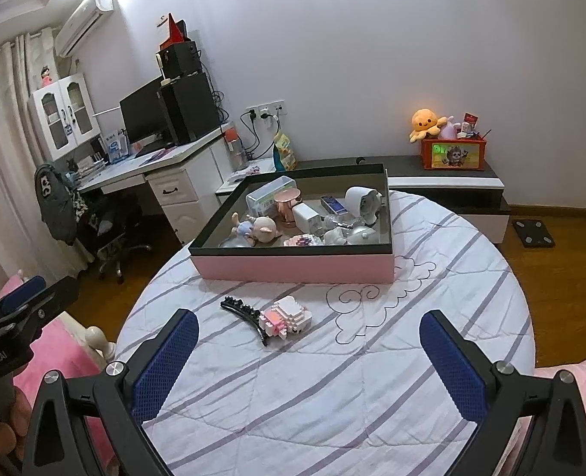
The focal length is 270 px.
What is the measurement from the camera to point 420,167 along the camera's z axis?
118.8cm

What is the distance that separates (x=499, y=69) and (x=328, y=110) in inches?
39.82

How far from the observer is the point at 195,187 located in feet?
4.159

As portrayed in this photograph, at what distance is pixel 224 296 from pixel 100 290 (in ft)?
6.554

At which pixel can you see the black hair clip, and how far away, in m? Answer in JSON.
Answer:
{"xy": [246, 317], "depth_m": 0.307}

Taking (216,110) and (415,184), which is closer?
(415,184)

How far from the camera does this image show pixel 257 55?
122.0 centimetres

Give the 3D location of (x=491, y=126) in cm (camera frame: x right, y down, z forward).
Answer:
(107.6, -61.7, 105.5)

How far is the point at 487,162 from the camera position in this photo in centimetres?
118.4

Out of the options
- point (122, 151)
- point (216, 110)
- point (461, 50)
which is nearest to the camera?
point (461, 50)

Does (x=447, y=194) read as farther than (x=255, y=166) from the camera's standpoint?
No

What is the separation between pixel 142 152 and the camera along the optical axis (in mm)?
1600

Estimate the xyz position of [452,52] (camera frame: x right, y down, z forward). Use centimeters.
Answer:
(78.7, -93.9, 90.8)

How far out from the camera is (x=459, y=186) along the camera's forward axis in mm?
986

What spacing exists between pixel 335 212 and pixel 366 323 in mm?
202

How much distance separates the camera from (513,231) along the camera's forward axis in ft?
3.838

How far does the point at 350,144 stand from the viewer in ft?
4.626

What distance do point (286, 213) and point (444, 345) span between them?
0.360 metres
